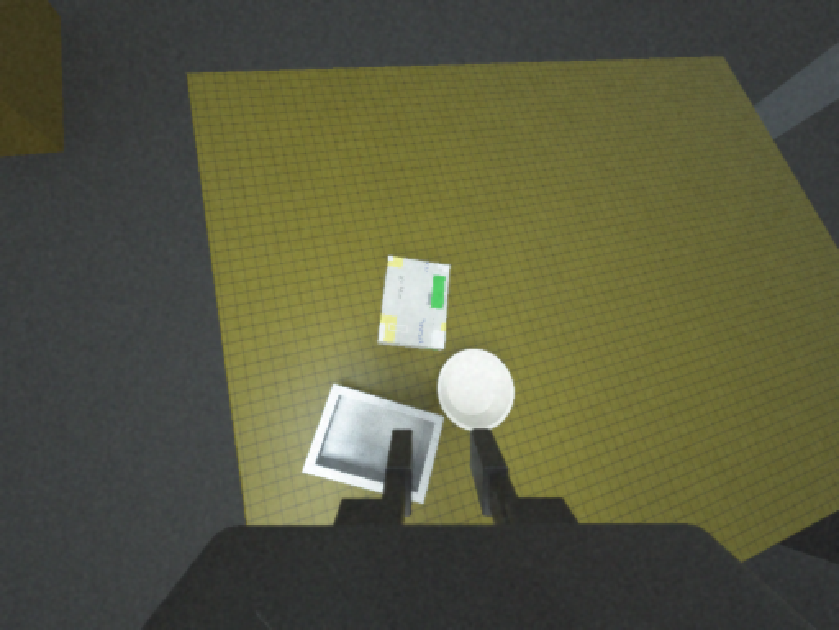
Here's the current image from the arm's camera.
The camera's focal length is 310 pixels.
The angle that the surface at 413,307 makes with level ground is 0 deg.
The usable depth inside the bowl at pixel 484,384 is 0.018 m.
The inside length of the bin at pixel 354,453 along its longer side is 0.100 m.
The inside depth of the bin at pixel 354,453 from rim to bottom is 0.050 m.
